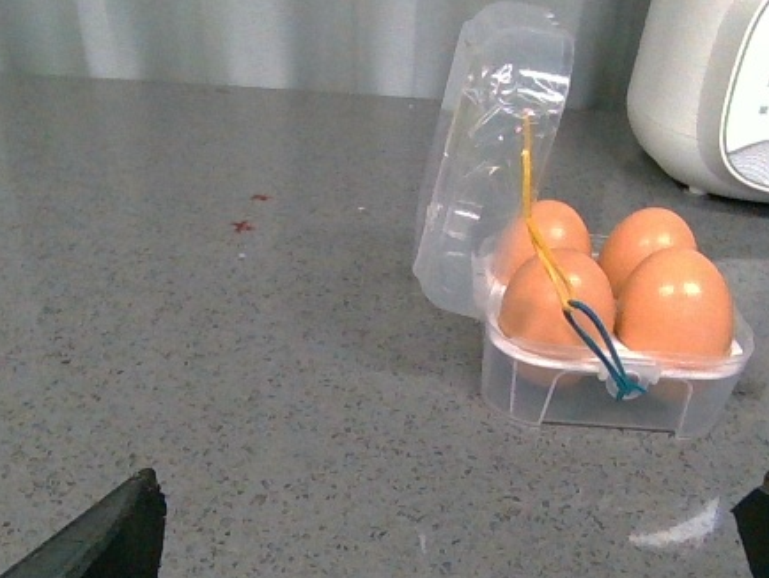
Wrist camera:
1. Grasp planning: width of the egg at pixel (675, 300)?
Somewhere near 1.6 inches.
